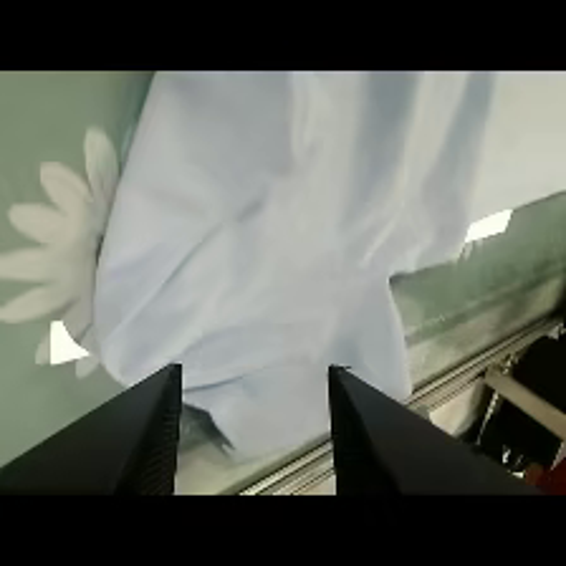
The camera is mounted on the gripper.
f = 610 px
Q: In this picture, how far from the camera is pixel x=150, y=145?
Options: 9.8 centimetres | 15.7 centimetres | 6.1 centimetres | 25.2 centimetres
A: 25.2 centimetres
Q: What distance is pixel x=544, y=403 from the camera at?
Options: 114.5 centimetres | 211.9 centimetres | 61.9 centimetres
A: 61.9 centimetres
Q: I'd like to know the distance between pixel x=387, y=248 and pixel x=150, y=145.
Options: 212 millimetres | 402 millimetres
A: 212 millimetres
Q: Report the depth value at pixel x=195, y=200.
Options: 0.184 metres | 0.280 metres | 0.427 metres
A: 0.280 metres
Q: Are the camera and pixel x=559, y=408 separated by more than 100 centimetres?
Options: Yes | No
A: No
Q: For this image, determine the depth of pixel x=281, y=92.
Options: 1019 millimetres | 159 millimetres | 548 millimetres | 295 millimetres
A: 295 millimetres
